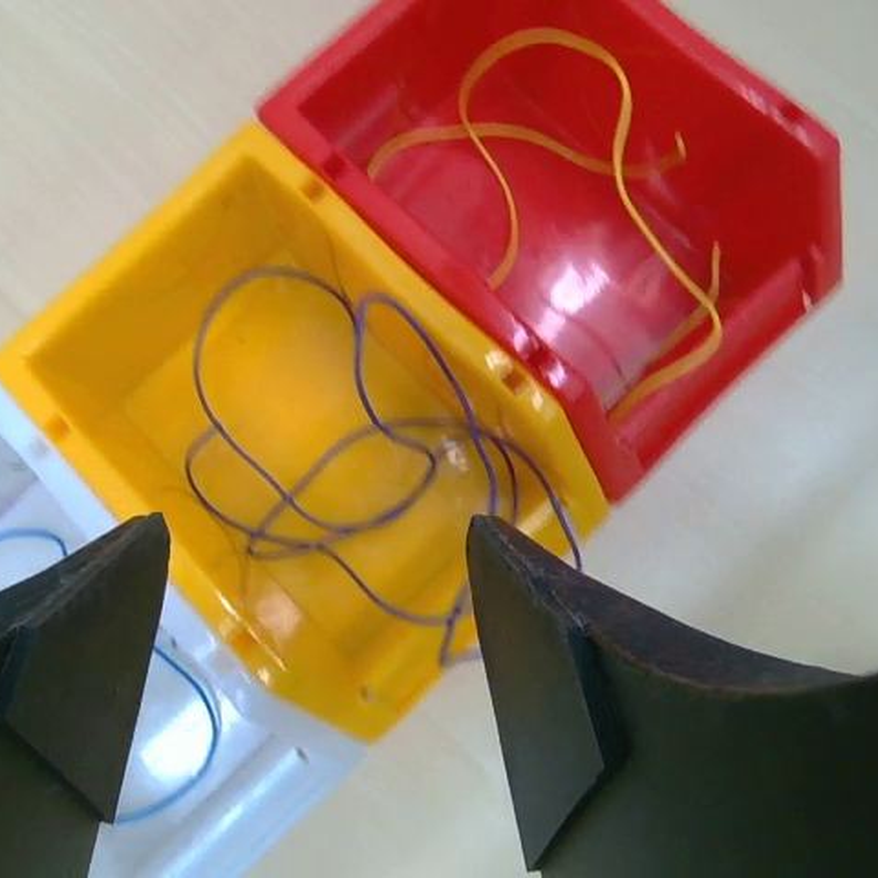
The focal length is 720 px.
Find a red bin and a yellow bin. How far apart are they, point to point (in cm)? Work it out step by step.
Red bin: pixel (588, 306), depth ~ 29.4 cm
Yellow bin: pixel (101, 366), depth ~ 26.4 cm
Difference across the image ~ 19.2 cm
Depth difference = 29.4 - 26.4 = 3.0 cm
Distance = sqrt(difference across the image**2 + depth difference**2) = sqrt(19.2**2 + 3.0**2) = 19.4 cm
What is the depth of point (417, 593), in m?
0.284
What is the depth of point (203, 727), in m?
0.285
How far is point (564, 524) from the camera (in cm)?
24.1
